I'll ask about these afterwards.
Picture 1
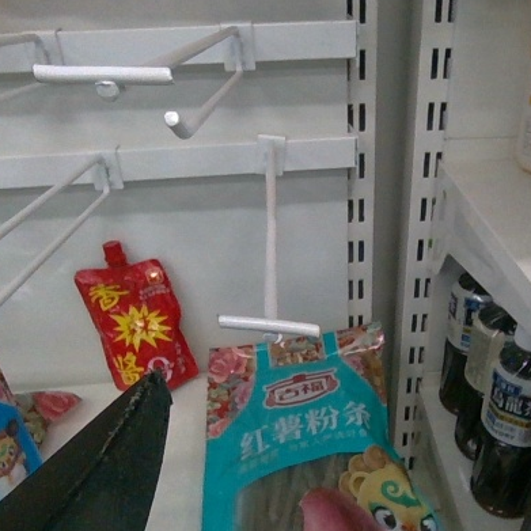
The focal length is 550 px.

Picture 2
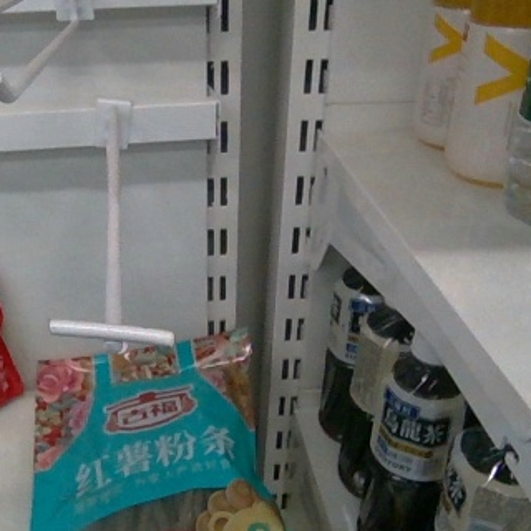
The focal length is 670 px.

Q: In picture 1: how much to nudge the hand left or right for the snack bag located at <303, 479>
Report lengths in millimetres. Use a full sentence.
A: Centering the tool tip on the snack bag located at <303, 479> calls for a sideways translation of 37 millimetres left.
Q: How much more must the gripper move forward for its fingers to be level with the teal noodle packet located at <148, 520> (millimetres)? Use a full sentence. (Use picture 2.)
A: In the gripper's forward direction, the gap from the tips to the teal noodle packet located at <148, 520> measures 224 millimetres.
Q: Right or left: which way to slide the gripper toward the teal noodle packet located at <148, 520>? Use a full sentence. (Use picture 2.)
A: For alignment with the teal noodle packet located at <148, 520>, the direction of travel is left.
